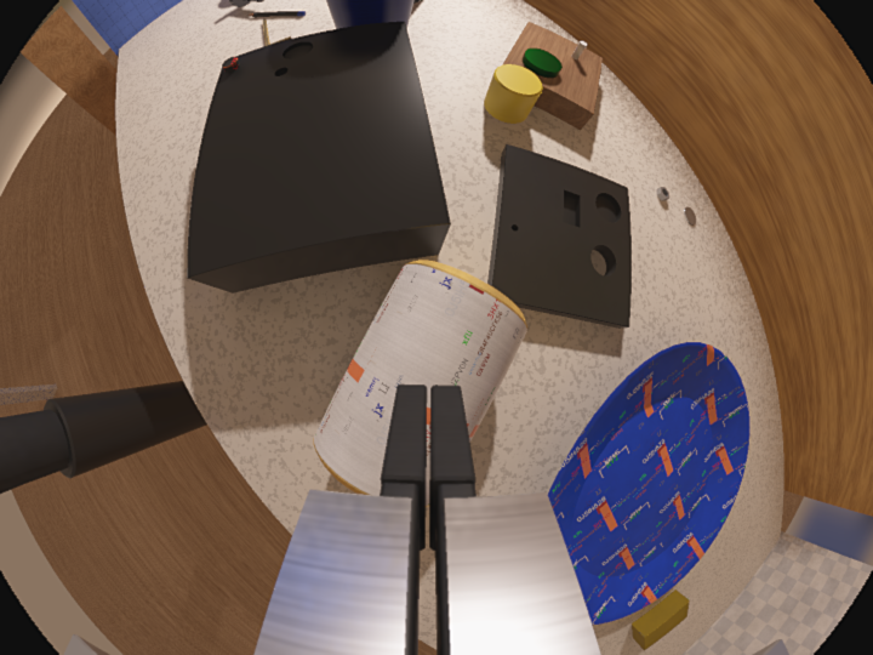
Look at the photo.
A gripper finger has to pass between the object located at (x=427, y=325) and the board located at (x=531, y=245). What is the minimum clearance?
10 millimetres
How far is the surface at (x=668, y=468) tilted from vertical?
90 degrees
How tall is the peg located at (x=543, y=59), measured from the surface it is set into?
9 millimetres
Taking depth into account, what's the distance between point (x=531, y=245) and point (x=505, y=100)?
120 millimetres
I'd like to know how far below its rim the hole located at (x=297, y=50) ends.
4 millimetres
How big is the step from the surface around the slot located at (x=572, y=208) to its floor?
8 millimetres
